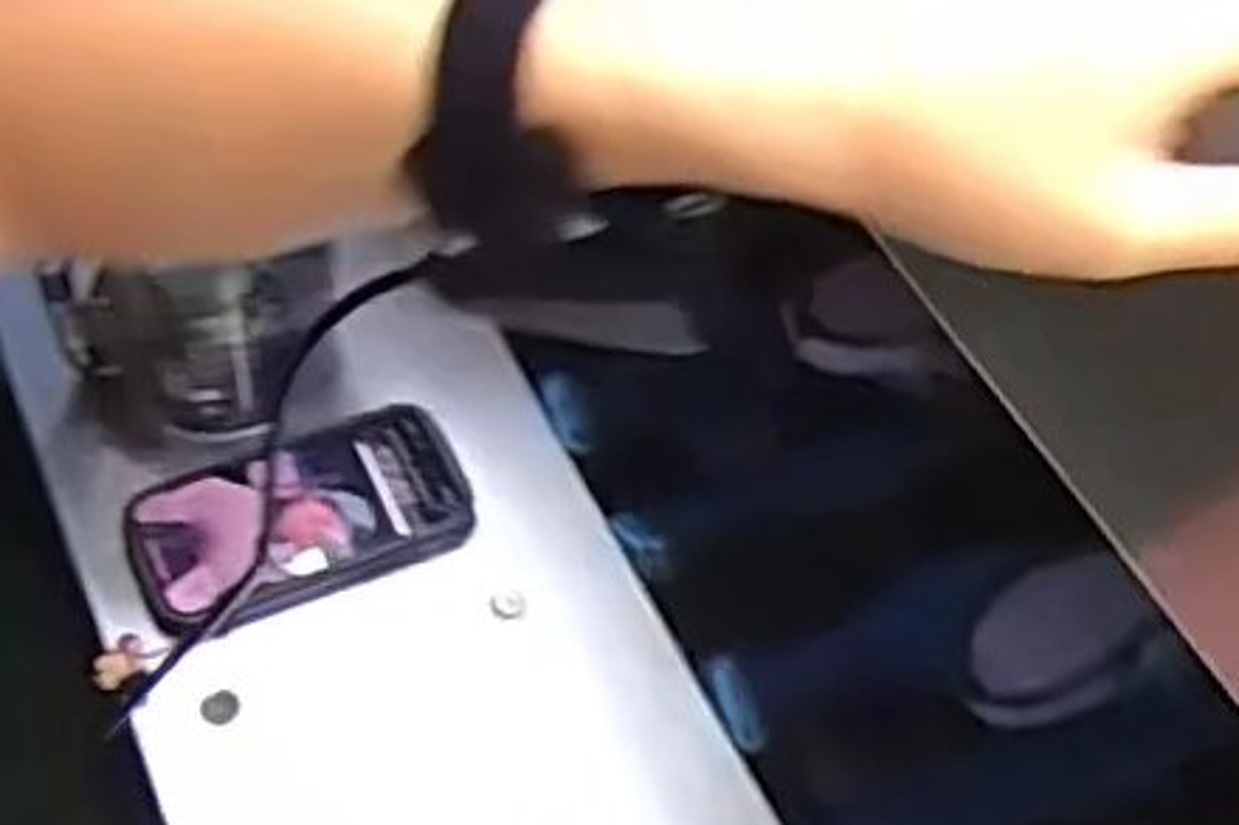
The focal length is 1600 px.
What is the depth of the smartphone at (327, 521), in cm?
76.0
